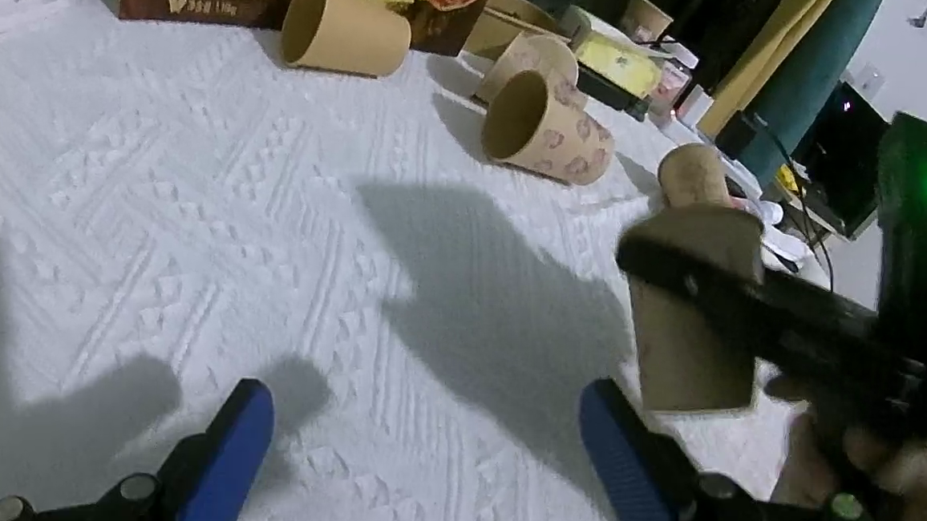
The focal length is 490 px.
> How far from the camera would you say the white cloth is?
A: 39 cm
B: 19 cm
B
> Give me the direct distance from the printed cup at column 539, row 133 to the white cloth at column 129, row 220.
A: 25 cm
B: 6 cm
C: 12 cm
A
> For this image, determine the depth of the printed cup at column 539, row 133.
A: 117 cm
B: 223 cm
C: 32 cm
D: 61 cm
C
